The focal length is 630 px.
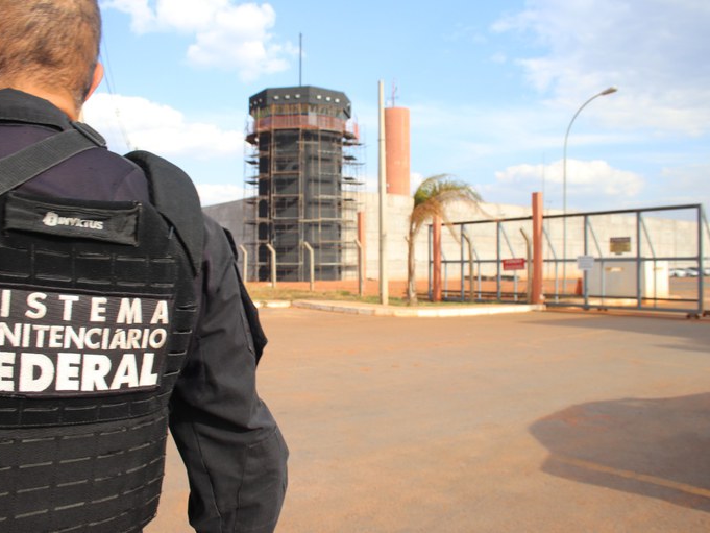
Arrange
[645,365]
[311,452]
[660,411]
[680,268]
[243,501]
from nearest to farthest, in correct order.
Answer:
[243,501] < [311,452] < [660,411] < [645,365] < [680,268]

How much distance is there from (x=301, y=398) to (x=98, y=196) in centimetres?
481

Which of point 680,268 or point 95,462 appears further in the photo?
point 680,268

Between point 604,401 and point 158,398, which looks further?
point 604,401

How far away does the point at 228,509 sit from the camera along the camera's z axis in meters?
1.23

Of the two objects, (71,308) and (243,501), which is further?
(243,501)

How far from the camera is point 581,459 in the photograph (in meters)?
4.02

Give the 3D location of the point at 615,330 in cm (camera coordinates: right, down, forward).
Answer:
(492, 120, 1207)

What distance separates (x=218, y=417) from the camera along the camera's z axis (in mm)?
1206

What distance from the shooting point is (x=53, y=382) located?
1011 millimetres

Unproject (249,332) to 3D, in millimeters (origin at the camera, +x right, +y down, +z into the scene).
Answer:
(-211, 131, 1261)

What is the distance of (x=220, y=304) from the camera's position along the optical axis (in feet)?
3.93

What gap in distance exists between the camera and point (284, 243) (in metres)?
37.0

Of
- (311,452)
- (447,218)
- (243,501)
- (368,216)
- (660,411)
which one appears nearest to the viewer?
(243,501)

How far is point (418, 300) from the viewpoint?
21.0 metres

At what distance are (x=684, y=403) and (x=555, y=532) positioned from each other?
3.25m

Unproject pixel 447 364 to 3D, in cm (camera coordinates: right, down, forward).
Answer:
(112, 119, 769)

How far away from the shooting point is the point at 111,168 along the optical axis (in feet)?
3.65

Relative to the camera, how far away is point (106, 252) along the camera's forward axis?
106 centimetres

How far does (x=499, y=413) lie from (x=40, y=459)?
4623mm

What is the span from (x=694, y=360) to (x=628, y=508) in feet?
18.7

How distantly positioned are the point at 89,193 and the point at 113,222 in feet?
0.22

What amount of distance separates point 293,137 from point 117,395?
37632 mm
